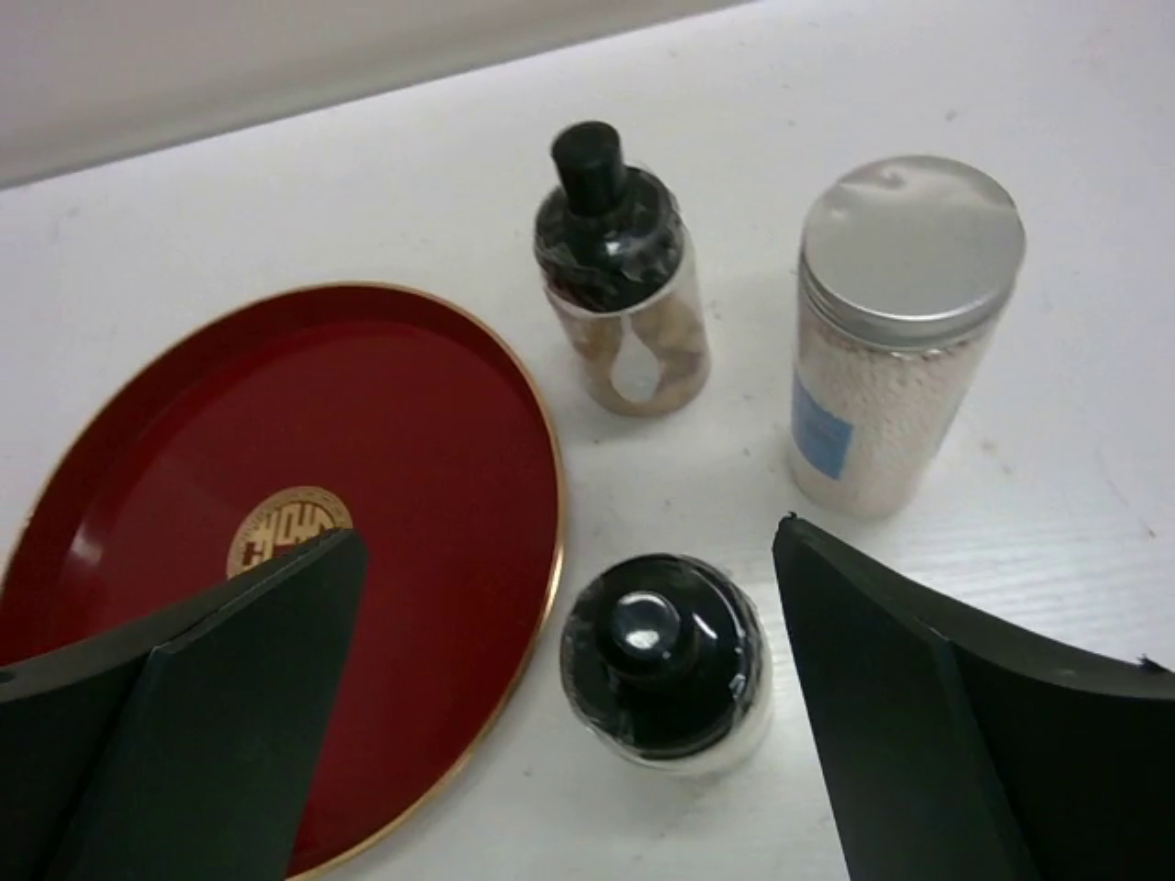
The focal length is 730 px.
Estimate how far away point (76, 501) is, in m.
0.400
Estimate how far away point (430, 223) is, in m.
0.450
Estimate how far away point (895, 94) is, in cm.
41.3
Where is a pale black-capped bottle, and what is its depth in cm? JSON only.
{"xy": [663, 652], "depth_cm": 17.1}
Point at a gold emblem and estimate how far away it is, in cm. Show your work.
Location: (296, 514)
Edges: (231, 544), (337, 499)
Size in pixels = sqrt((337 - 231)^2 + (544 - 499)^2) = 115 px
Real size: about 6.2 cm
Depth = focal length * real size / size in pixels = 730 * 6.2 / 115 = 39.4 cm
